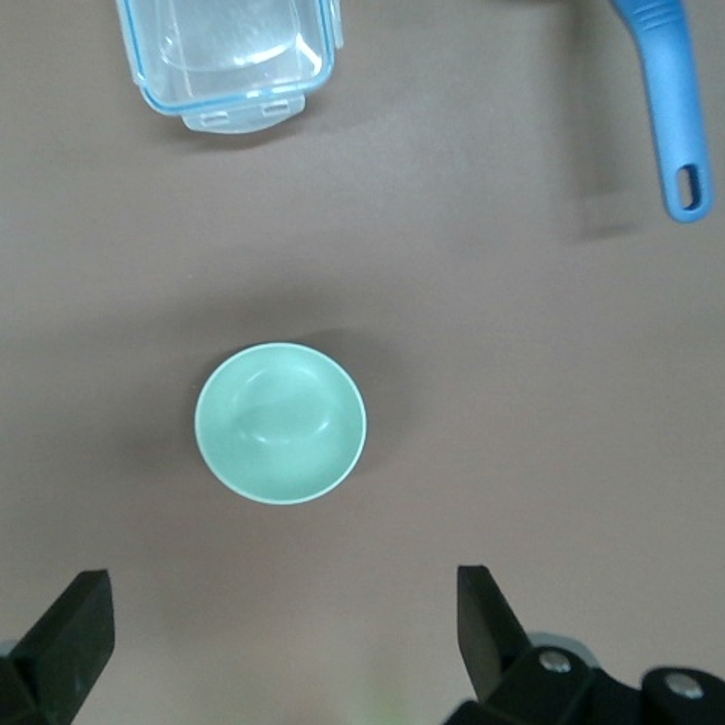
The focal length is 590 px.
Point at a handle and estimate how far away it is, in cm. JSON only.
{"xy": [668, 106], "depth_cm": 35.6}
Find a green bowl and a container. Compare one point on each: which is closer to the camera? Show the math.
Green bowl: at (280, 423), depth: about 49.9 cm
Container: at (230, 61), depth: about 39.3 cm
Comparison: 39.3 < 49.9
Closer: container
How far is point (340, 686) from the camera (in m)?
0.576
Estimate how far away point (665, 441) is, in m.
0.516
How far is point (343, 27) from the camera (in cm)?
43.7
